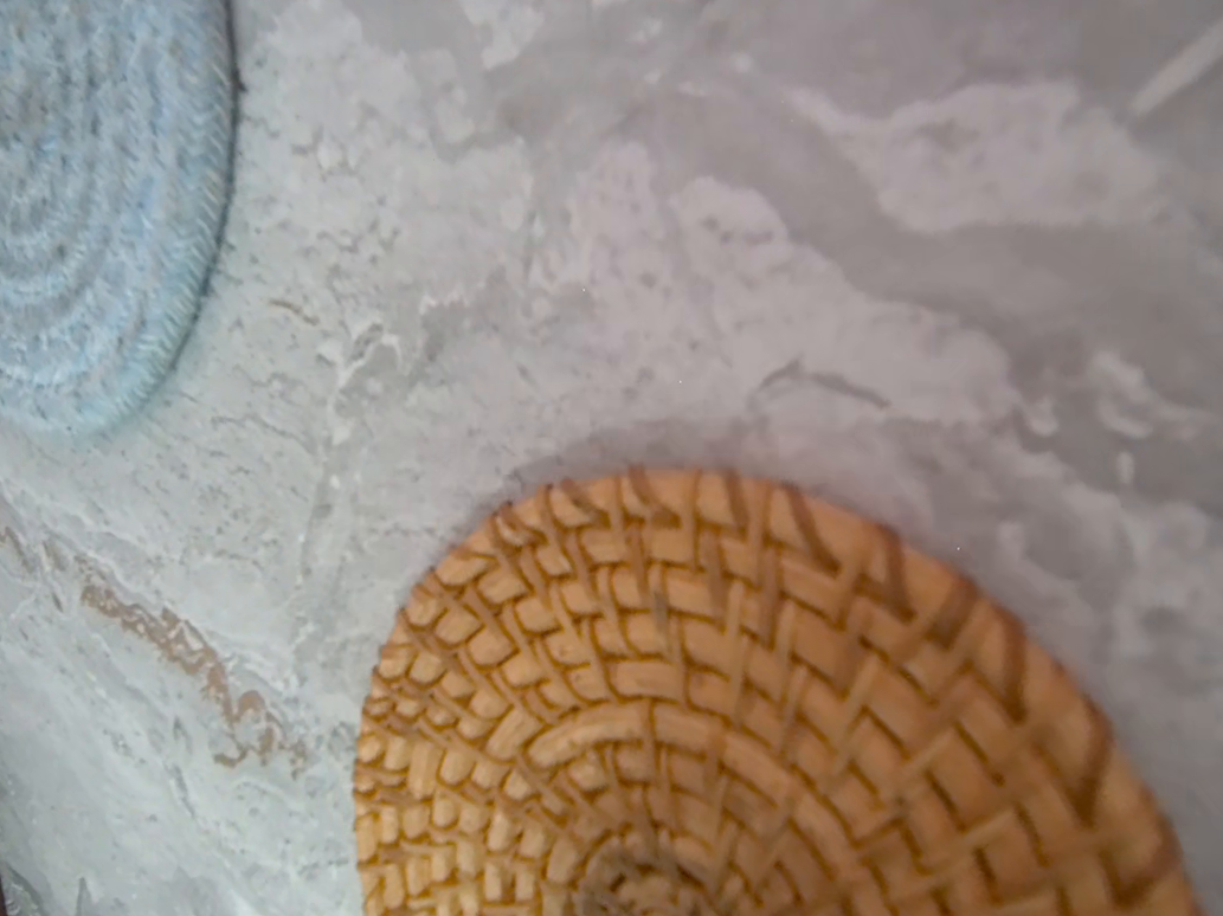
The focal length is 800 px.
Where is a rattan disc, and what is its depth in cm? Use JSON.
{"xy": [806, 754], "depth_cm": 8.4}
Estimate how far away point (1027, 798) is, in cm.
7.4
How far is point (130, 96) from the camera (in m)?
0.125
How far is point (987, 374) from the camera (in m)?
0.075
